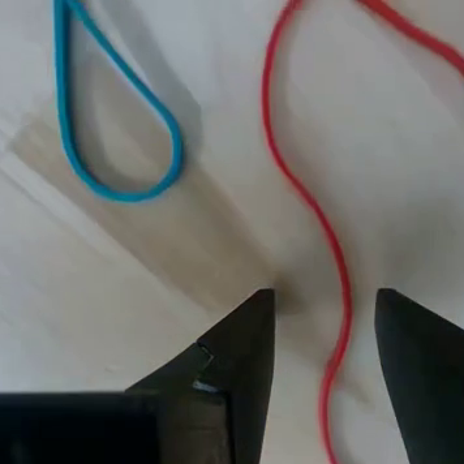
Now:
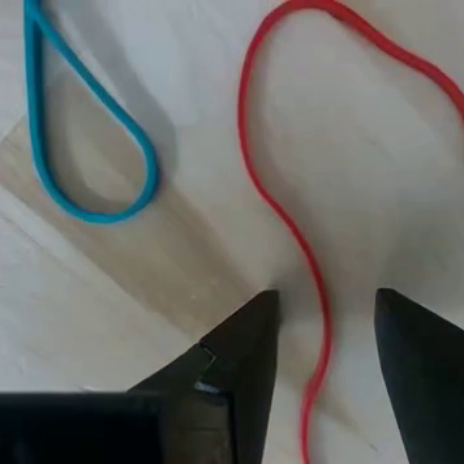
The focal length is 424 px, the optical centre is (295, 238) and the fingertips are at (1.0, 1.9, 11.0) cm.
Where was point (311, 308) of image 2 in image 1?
[330, 289]
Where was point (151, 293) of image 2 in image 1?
[174, 273]
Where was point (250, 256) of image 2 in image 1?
[272, 236]
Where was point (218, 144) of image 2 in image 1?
[241, 126]
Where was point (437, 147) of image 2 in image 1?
[455, 131]
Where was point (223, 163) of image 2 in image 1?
[247, 143]
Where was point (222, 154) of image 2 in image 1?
[246, 134]
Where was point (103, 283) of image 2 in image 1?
[130, 259]
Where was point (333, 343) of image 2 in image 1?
[352, 324]
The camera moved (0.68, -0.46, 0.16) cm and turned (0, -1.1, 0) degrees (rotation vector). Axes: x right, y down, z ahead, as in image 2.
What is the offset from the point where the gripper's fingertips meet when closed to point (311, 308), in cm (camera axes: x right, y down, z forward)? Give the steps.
In image 1: (330, 289)
Lens distortion: small
Without the rotation = (330, 289) rotated by (0, 1.1, 0) degrees = (338, 289)
Disparity in x = 338 − 311 = 27 px
Pixels from centre = 338 − 295 = 43 px
Depth = (focal length × move right − pixels from centre × move ahead) / disparity = (424 × 0.68 − 43 × 0.16) / 27 = (288.32 − 6.88) / 27 = 281.44 / 27 = 10.4 cm
Right of the camera = (x − centre x) × depth / focal length = (311 − 295) × 10.4 / 424 = 0.4 cm
Down from the camera = (y − centre y) × depth / focal length = (308 − 238) × 10.4 / 424 = 1.7 cm
From the fingertips = (right, down, depth) − fingertips = (0.4, 1.7, 10.4) − (1.0, 1.9, 11.0) = (-0.6, -0.2, -0.6) cm
Would closing now pinch that exact spot? yes
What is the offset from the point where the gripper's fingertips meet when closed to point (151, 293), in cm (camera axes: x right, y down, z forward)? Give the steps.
In image 1: (174, 273)
Lens distortion: small
Without the rotation = (174, 273) rotated by (0, 1.1, 0) degrees = (183, 273)
Disparity in x = 183 − 151 = 32 px
Pixels from centre = 183 − 295 = -112 px
Depth = (focal length × move right − pixels from centre × move ahead) / disparity = (424 × 0.68 − (-112) × 0.16) / 32 = (288.32 − (-17.92)) / 32 = 306.24 / 32 = 9.6 cm
Right of the camera = (x − centre x) × depth / focal length = (151 − 295) × 9.6 / 424 = -3.3 cm
Down from the camera = (y − centre y) × depth / focal length = (293 − 238) × 9.6 / 424 = 1.2 cm
From the fingertips = (right, down, depth) − fingertips = (-3.3, 1.2, 9.6) − (1.0, 1.9, 11.0) = (-4.3, -0.7, -1.4) cm
Would closing now pinch that exact spot? maybe
